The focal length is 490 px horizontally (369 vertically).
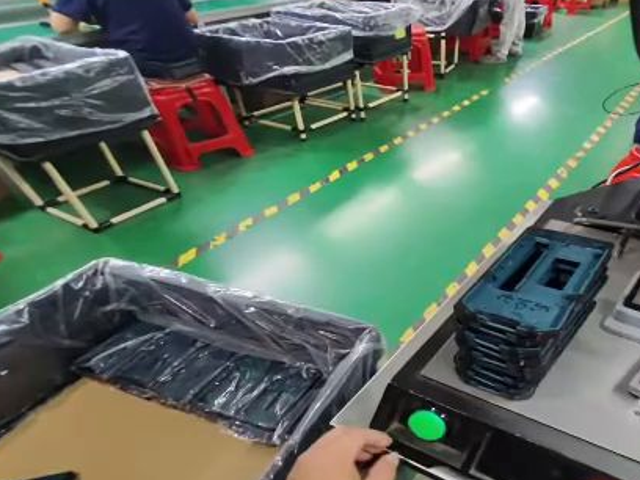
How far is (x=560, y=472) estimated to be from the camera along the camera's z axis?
0.365 m

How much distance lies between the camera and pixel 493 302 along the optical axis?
327 mm

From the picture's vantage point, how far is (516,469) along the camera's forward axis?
38.5 centimetres

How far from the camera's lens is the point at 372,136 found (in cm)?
277.1

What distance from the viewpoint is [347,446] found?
413mm

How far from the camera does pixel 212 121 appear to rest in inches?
103.32

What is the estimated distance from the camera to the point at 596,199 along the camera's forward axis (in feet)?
2.179

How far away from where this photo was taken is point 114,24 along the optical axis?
2223 mm

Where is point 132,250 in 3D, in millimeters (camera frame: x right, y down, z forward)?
(-690, 55, 2085)

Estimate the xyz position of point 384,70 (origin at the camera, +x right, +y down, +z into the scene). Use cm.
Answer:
(46.0, -153.9, 337.6)

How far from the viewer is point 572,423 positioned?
371mm

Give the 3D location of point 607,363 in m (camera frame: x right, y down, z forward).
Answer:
(0.268, 0.154, 0.414)
